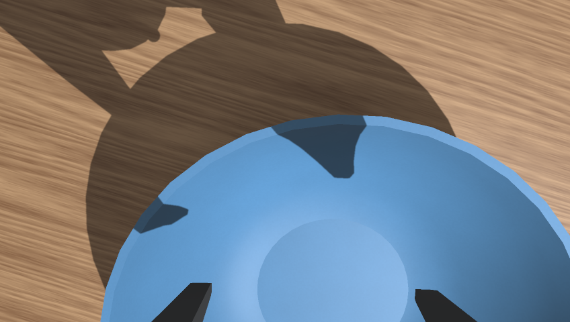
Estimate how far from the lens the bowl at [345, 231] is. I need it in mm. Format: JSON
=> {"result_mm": 196}
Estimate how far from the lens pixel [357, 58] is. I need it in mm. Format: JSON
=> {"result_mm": 188}
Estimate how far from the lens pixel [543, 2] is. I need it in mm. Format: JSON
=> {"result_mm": 181}
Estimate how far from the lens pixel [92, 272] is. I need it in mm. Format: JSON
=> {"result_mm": 208}
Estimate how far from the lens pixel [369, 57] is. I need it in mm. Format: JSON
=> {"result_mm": 188}
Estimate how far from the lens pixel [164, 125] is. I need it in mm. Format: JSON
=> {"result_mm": 196}
